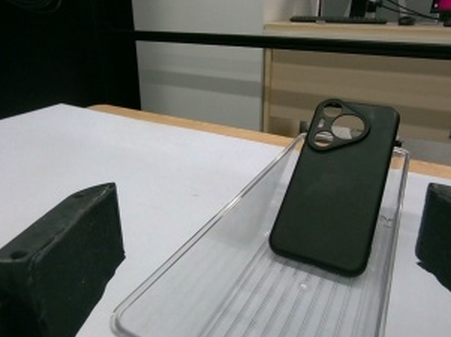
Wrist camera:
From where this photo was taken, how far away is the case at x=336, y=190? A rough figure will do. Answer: 27 centimetres
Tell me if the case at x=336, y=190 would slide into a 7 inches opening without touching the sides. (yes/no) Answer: Yes
